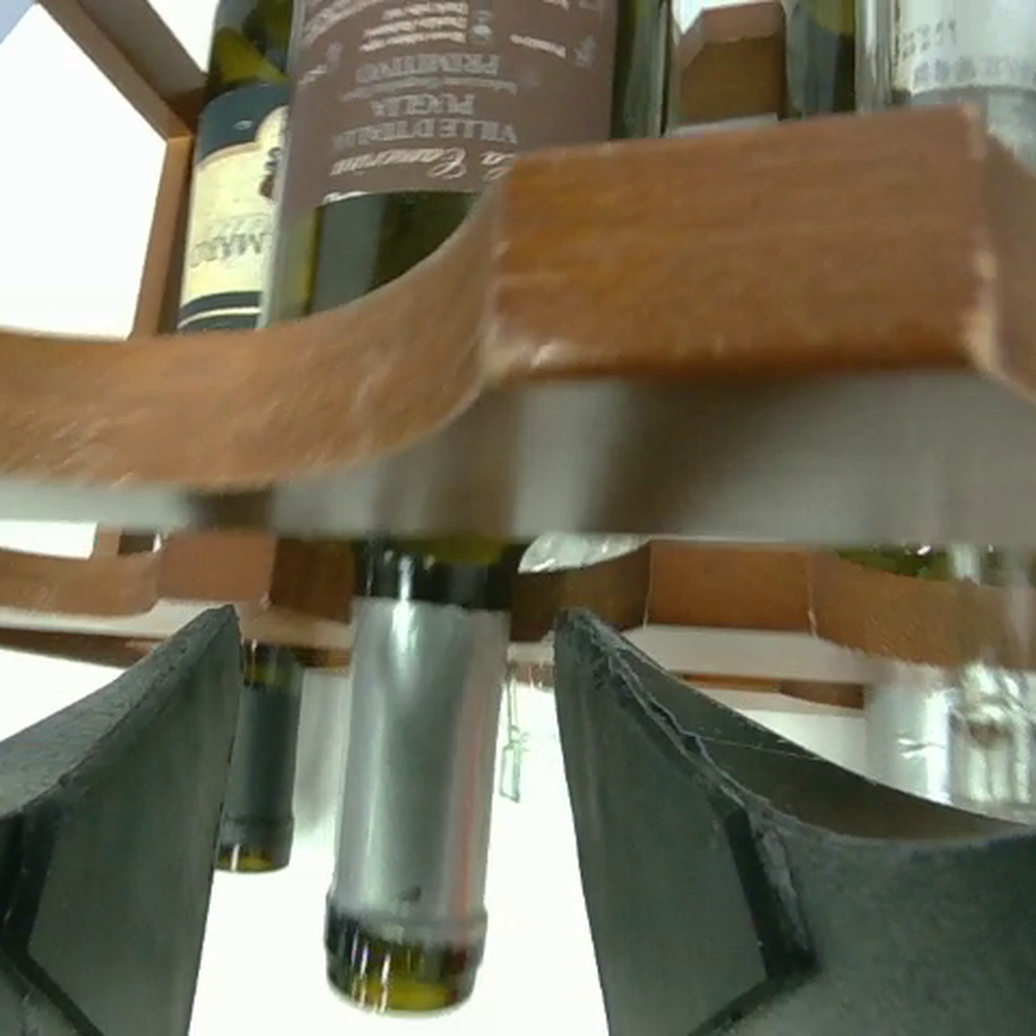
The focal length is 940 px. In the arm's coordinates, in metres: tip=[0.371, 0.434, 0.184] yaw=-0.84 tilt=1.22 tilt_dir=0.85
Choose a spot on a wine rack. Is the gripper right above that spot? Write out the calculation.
Wine rack: pixel (825, 344)
Spot straight below the gripper: (395, 625)
Error right in the image ~ 0.055 m
Error up in the image ~ -0.006 m, ignoring height (the point only appears above the landing spot because of the viewpoint)
Image right, in the arm's axes = (cos(yaw), sin(yaw)) = (cos(-0.84), sin(-0.84)) = (0.667, -0.745)
Image up, in the arm's axes = (-sin(yaw), cos(yaw)) = (0.745, 0.667)
Move = error right * image right + error up * image up = 0.055 * (0.667, -0.745) + (-0.006) * (0.745, 0.667) = (0.032, -0.045) m
Goal = tip + move = (0.371, 0.434) + (0.032, -0.045) = (0.403, 0.389) m
Length of the move = sqrt(0.032**2 + (-0.045)**2) = 0.055 m
Lined up (within 0.02 m)? 0.055 >= 0.02, so no
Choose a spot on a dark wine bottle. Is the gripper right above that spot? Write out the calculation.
Dark wine bottle: pixel (445, 85)
Spot straight below the gripper: (395, 625)
Error right in the image ~ 0.017 m
Error up in the image ~ 0.079 m
Image right, in the arm's axes = (cos(yaw), sin(yaw)) = (cos(-0.84), sin(-0.84)) = (0.667, -0.745)
Image up, in the arm's axes = (-sin(yaw), cos(yaw)) = (0.745, 0.667)
Move = error right * image right + error up * image up = 0.017 * (0.667, -0.745) + 0.079 * (0.745, 0.667) = (0.070, 0.040) m
Goal = tip + move = (0.371, 0.434) + (0.070, 0.040) = (0.441, 0.474) m
Length of the move = sqrt(0.070**2 + 0.040**2) = 0.081 m
Lined up (within 0.02 m)? 0.081 >= 0.02, so no
